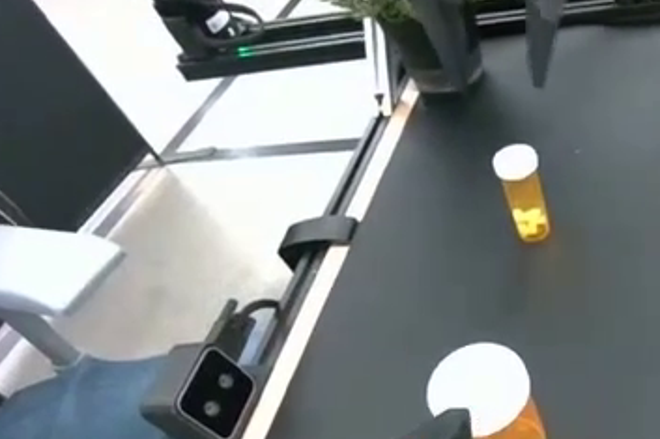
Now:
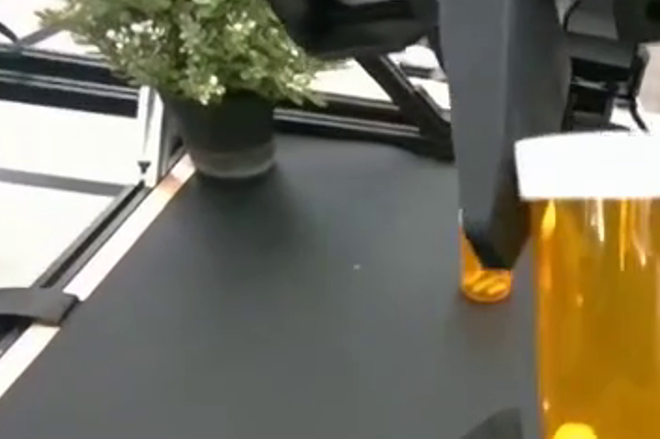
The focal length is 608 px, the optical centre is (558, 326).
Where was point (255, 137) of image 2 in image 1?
[464, 46]
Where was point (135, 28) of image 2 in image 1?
out of view
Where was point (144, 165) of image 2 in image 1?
[379, 97]
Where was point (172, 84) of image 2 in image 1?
[390, 8]
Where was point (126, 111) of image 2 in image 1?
[358, 53]
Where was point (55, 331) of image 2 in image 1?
[347, 249]
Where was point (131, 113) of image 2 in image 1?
[362, 53]
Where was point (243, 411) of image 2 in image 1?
[502, 296]
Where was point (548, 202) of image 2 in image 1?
moved
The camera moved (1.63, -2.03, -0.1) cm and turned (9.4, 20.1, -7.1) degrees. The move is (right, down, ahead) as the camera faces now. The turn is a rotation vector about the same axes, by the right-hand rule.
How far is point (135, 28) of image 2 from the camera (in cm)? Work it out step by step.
In image 1: out of view, so can't triangulate
Depth by eye ≈ 38.2 cm
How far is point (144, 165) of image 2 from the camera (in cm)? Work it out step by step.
In image 1: (379, 97)
Lens distortion: small
Corrected for the turn = (379, 97) rotated by (-9.4, -20.1, 7.1) degrees = (157, 140)
Shift in y = 140 - 165 = -25 px
Pixels from centre = 140 - 326 = -186 px
Depth = (focal length × move down - pixels from centre × move ahead) / shift = (608 × (-2.03) - (-186) × (-0.1)) / (-25) = (-1234.24 - 18.6) / (-25) = -1252.84 / (-25) = 50.1 cm
